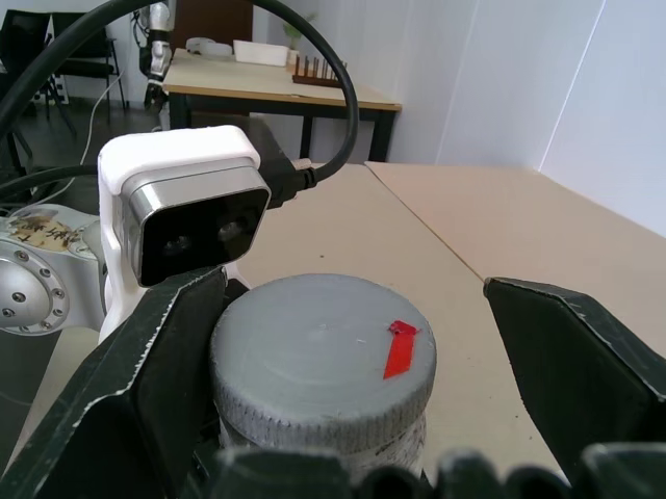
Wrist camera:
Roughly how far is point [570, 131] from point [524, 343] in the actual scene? 849 millimetres
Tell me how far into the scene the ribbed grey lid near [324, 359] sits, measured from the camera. 75 millimetres
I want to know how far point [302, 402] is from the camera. 67 millimetres
